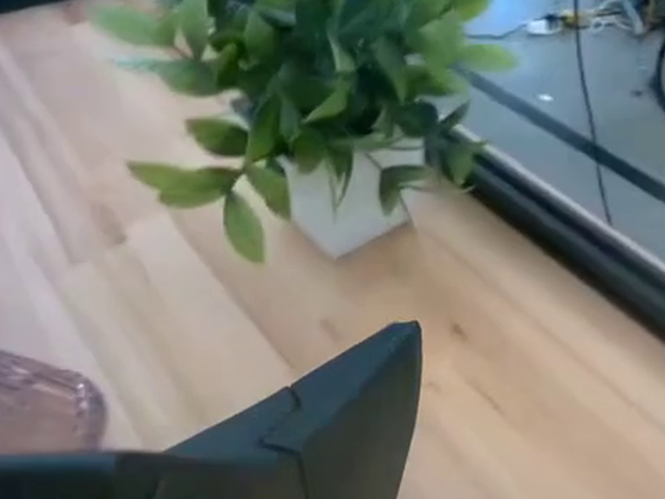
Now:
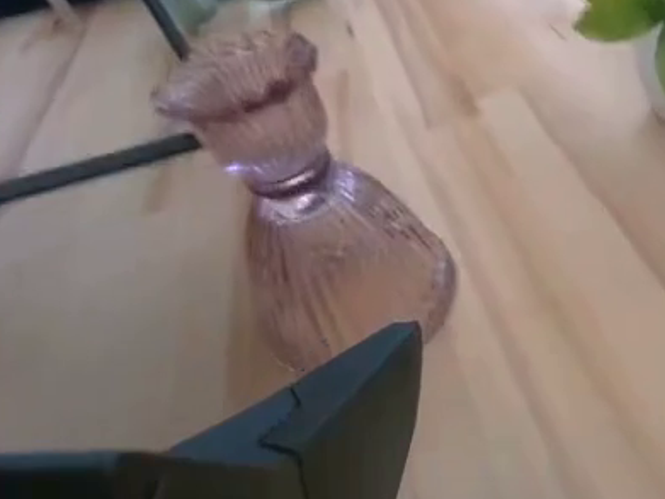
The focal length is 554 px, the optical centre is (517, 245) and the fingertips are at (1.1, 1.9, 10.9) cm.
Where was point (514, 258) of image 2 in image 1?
[162, 374]
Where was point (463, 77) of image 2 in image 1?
[110, 205]
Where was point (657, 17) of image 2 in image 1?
[223, 191]
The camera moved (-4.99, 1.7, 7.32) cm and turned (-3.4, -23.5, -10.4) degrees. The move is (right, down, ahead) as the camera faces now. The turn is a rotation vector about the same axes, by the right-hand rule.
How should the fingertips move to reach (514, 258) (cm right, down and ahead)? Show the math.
Same point in image 1: (162, 374)
Lens distortion: small
Without the rotation = (162, 374) rotated by (3.4, 23.5, 10.4) degrees = (417, 286)
Shift in x = 417 - 514 = -97 px
Pixels from centre = 417 - 517 = -100 px
Depth = (focal length * move right - pixels from centre * move ahead) / shift = (554 * (-4.99) - (-100) * 7.32) / (-97) = (-2764.46 - (-732)) / (-97) = -2032.46 / (-97) = 21.0 cm
Right of the camera = (x - centre x) * depth / focal length = (514 - 517) * 21.0 / 554 = -0.1 cm
Down from the camera = (y - centre y) * depth / focal length = (258 - 245) * 21.0 / 554 = 0.5 cm
From the fingertips = (right, down, depth) - fingertips = (-0.1, 0.5, 21.0) - (1.1, 1.9, 10.9) = (-1.2, -1.4, 10.1) cm
Is that point where the fingertips would close? no
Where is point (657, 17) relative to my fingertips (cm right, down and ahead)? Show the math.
Same point in image 1: (223, 191)
Lens distortion: small
Without the rotation = (223, 191) rotated by (3.4, 23.5, 10.4) degrees = (487, 138)
Shift in x = 487 - 657 = -170 px
Pixels from centre = 487 - 517 = -30 px
Depth = (focal length * move right - pixels from centre * move ahead) / shift = (554 * (-4.99) - (-30) * 7.32) / (-170) = (-2764.46 - (-219.6)) / (-170) = -2544.86 / (-170) = 15.0 cm
Right of the camera = (x - centre x) * depth / focal length = (657 - 517) * 15.0 / 554 = 3.8 cm
Down from the camera = (y - centre y) * depth / focal length = (17 - 245) * 15.0 / 554 = -6.2 cm
From the fingertips = (right, down, depth) - fingertips = (3.8, -6.2, 15.0) - (1.1, 1.9, 10.9) = (2.7, -8.1, 4.1) cm
Is that point where the fingertips would close? no
